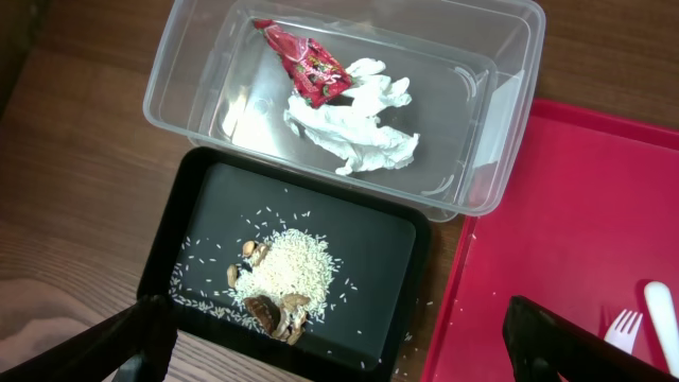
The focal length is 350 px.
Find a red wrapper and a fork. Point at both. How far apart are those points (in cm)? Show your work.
Red wrapper: at (321, 80), depth ≈ 36.2 cm
Fork: at (621, 334), depth ≈ 33.3 cm
Difference across the image ≈ 39.0 cm
Depth difference = 36.2 − 33.3 = 2.9 cm
Straight-line distance = √(difference across the image² + depth difference²) = √(39.0² + 2.9²) = 39.1 cm
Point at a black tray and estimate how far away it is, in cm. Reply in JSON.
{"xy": [227, 187], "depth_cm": 39.2}
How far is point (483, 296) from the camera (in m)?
0.354
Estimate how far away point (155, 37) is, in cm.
42.7
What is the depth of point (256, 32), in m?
0.411
